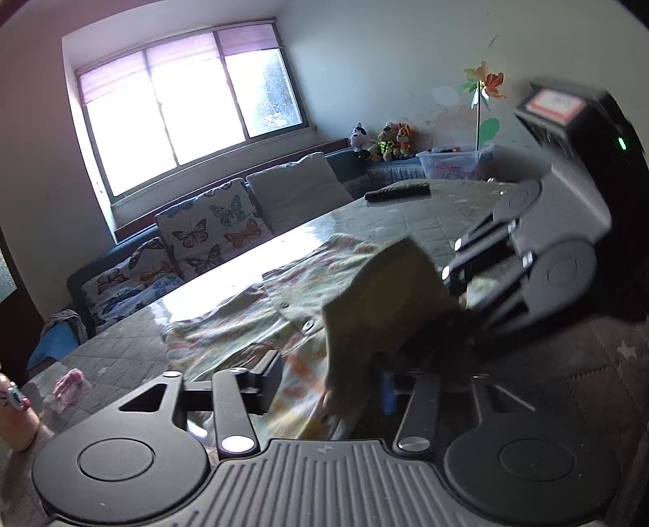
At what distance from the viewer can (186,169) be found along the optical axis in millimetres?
2281

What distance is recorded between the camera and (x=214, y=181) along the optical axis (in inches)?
95.88

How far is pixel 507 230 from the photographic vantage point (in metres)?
0.18

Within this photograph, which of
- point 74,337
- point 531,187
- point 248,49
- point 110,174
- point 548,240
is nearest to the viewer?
point 548,240

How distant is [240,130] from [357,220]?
255.5 cm

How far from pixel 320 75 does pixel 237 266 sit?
103.40 inches

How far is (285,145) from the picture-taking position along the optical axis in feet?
8.94

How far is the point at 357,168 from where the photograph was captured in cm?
222.2

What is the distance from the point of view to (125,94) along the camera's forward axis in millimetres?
1841

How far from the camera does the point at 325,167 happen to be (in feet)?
6.67

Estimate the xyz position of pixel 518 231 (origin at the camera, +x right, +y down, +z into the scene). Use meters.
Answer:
(0.124, -0.035, 0.165)

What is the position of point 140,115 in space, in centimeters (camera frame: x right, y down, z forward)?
(-168.0, -152.3, 200.4)

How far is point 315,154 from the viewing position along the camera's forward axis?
6.650 feet

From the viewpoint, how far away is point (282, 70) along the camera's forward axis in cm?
257.4

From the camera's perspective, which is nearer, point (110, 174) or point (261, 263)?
point (261, 263)

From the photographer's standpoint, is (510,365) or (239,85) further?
(239,85)

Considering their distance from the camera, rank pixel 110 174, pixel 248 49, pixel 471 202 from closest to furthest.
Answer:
pixel 471 202 → pixel 110 174 → pixel 248 49

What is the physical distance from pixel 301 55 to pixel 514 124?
2.18 meters

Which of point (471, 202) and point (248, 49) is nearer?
point (471, 202)

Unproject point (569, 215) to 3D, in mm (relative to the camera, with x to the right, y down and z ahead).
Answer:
(138, -40, 127)

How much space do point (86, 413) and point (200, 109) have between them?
285.7cm

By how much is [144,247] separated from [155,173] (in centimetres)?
113.4

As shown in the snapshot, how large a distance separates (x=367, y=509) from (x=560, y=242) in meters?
0.16
